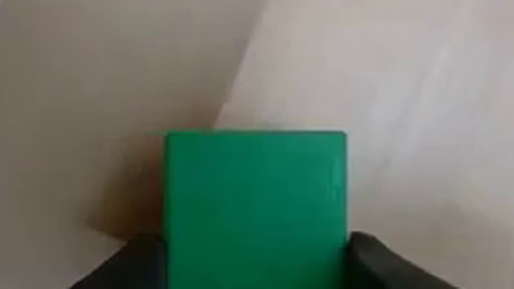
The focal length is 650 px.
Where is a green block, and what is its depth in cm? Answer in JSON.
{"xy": [254, 194], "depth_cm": 10.1}
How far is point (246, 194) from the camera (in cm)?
10.1
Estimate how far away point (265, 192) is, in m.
0.101
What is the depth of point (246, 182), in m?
0.101
